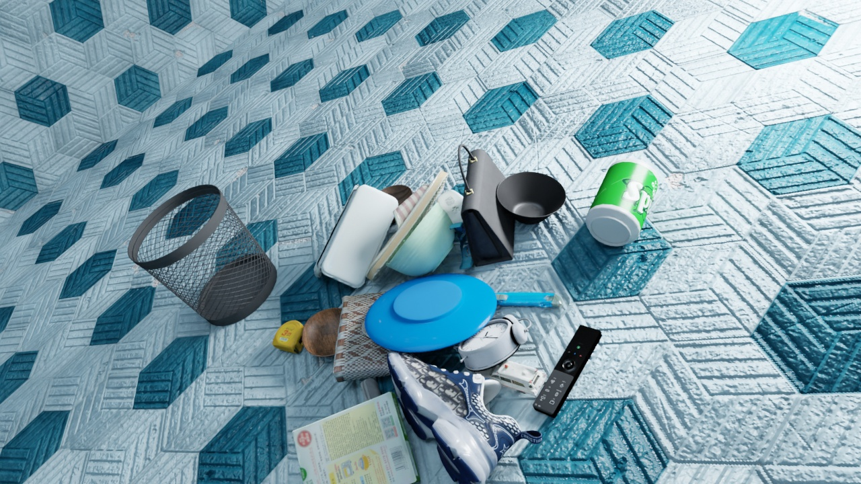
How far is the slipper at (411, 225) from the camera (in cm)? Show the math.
Edges: (447, 172), (368, 279)
True size across the line of sight ≈ 26.0 cm
Apparent size = √((447 − 368)² + (279 − 172)²) = 133 px
Focal length ≈ 620 px
Distance from the camera = focal length × true size / apparent size = 620 × 26.0 / 133 = 121.2 cm
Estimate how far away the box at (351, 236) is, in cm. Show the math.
Edges: (378, 189), (336, 281)
True size across the line of sight ≈ 20.6 cm
Apparent size = √((378 − 336)² + (281 − 189)²) = 101 px
Distance from the camera = focal length × true size / apparent size = 620 × 20.6 / 101 = 126.5 cm
